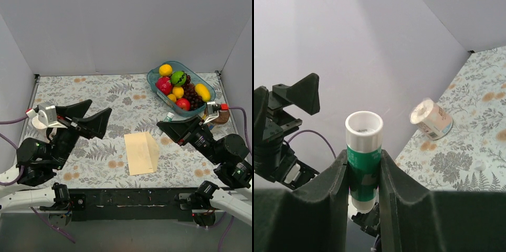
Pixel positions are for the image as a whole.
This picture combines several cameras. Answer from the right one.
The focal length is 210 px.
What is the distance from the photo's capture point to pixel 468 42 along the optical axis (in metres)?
0.933

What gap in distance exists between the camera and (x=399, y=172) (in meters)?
0.104

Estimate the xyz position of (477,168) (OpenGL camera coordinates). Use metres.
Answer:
(0.253, -0.112, -0.552)

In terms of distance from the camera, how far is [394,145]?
925mm

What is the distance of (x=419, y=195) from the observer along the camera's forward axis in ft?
0.244

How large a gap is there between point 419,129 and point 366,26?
45.3 cm

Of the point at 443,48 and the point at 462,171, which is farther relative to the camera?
the point at 443,48

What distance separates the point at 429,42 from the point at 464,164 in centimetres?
57.7

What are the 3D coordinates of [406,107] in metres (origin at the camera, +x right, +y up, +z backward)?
(0.118, 0.080, -0.920)

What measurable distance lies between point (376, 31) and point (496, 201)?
887 millimetres

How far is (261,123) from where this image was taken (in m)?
0.259

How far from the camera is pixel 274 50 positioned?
70.6 cm

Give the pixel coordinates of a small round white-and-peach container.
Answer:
(431, 118)

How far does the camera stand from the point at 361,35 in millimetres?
809

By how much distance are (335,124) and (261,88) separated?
583 millimetres

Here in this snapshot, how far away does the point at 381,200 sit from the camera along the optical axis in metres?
0.116

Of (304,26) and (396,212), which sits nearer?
(396,212)

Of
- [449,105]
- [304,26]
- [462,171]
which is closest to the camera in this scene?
[462,171]

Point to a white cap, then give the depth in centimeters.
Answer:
[364, 140], 10.1 centimeters
